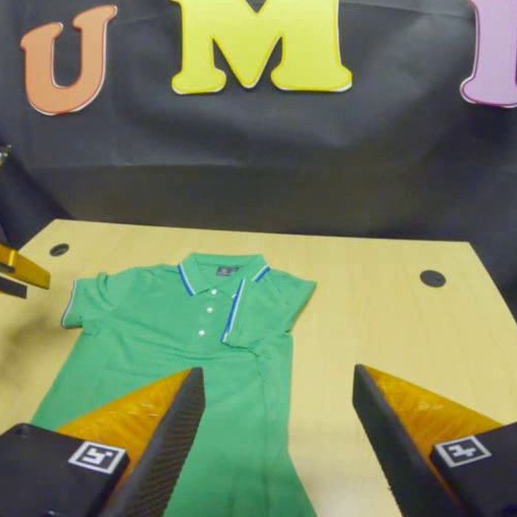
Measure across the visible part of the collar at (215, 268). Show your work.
True size ~ 16.7 cm
Edge pixels: (180, 276), (263, 259)
Size in pixels = sqrt((263 - 180)**2 + (276 - 259)**2) = 85 px
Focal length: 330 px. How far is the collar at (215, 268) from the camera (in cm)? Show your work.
Distance from the camera = focal length * true size / size in pixels = 330 * 16.7 / 85 = 64.8 cm
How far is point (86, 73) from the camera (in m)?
0.577
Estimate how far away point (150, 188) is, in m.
0.733
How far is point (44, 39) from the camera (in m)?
0.522
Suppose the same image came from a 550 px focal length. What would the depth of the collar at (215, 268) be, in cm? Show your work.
Distance from the camera = focal length * true size / size in pixels = 550 * 16.7 / 85 = 108.1 cm
